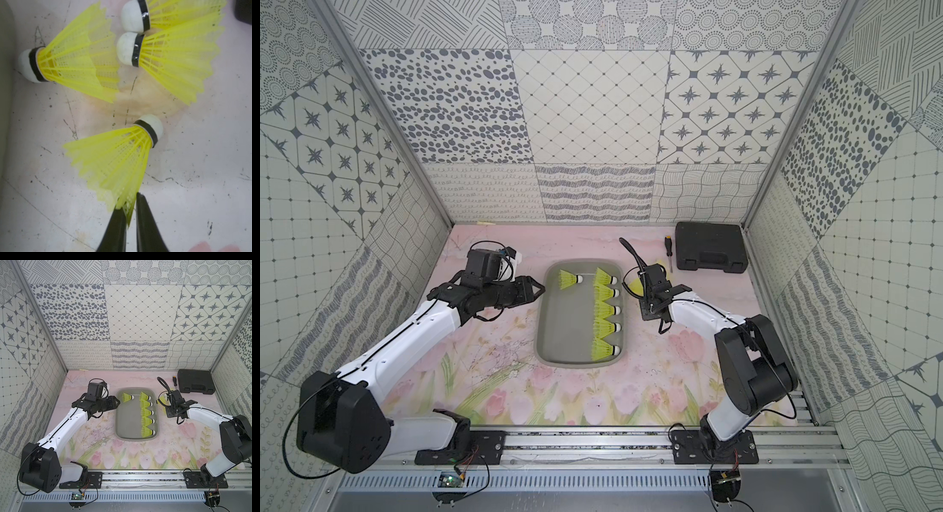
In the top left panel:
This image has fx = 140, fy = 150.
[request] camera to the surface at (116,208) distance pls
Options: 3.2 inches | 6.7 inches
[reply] 3.2 inches
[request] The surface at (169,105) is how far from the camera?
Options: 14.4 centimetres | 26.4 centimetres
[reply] 14.4 centimetres
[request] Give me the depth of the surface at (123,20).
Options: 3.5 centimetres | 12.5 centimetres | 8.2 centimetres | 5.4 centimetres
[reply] 12.5 centimetres
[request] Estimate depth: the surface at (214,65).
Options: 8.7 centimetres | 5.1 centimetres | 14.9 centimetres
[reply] 14.9 centimetres
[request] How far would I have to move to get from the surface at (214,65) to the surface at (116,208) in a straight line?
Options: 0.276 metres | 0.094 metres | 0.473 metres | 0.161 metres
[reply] 0.161 metres
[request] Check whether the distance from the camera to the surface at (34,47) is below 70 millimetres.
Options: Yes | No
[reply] No
